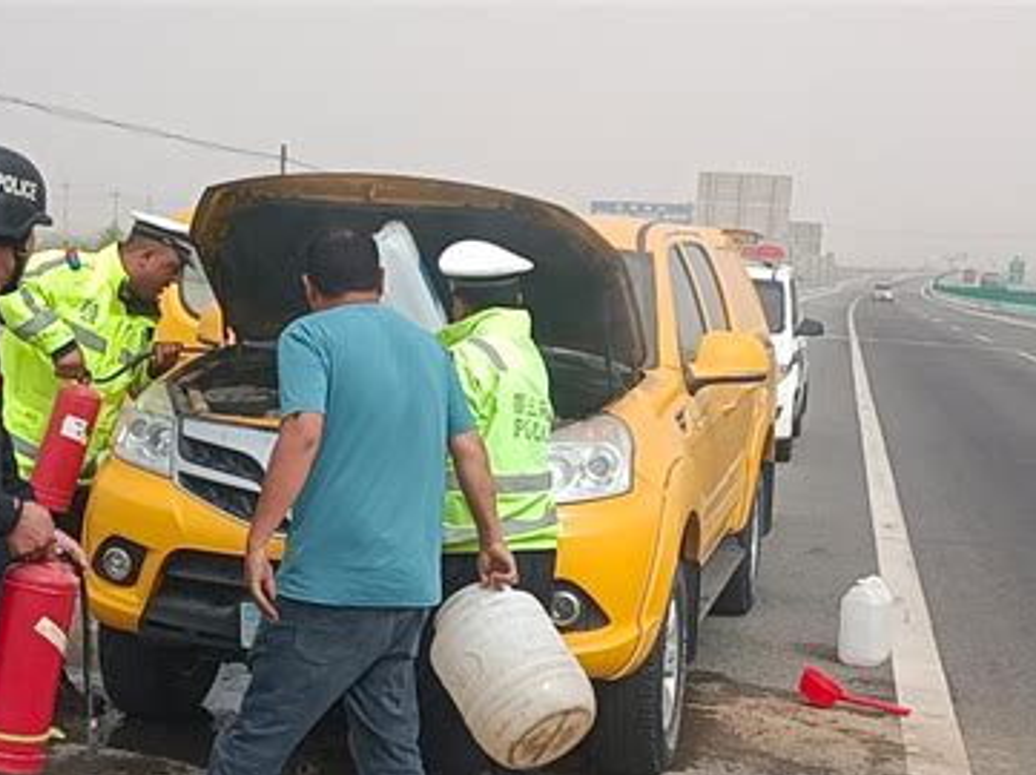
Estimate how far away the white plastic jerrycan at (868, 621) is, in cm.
713.3
